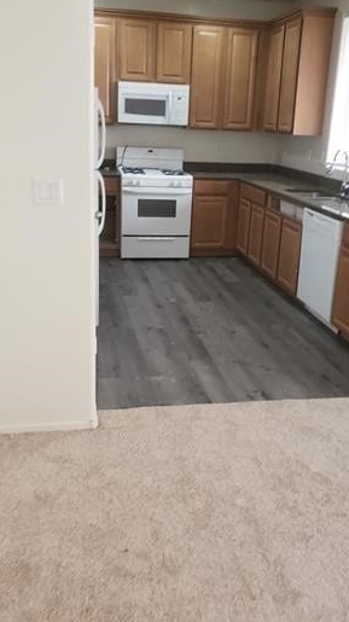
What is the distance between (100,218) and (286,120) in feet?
9.29

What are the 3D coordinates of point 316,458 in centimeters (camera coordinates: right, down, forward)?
(66, 68, 261)

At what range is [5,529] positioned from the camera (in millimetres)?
2108

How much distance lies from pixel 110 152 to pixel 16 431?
4275 mm

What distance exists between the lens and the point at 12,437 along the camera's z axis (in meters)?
2.67

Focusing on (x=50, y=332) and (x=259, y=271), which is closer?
(x=50, y=332)

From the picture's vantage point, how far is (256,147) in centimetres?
660

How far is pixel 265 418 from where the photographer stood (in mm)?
2930

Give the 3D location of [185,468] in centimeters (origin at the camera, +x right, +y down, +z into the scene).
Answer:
(5, 69, 250)

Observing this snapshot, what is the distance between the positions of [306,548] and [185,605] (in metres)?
0.52

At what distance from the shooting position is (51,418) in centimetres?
273

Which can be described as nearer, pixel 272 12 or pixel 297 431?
pixel 297 431

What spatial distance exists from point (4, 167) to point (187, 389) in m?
1.57

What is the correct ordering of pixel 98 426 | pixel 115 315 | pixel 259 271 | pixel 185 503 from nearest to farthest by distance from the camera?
pixel 185 503 < pixel 98 426 < pixel 115 315 < pixel 259 271

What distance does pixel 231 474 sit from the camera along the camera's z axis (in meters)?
2.48

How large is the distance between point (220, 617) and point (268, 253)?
387cm

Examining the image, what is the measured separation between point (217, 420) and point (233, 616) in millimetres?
1174

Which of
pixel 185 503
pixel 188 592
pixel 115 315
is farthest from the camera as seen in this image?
pixel 115 315

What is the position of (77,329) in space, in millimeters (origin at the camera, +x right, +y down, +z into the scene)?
(-446, 83, 2616)

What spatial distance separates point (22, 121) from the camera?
2.30m

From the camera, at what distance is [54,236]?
2.47m

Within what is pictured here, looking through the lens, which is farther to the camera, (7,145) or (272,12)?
(272,12)

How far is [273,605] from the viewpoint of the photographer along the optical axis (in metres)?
1.83
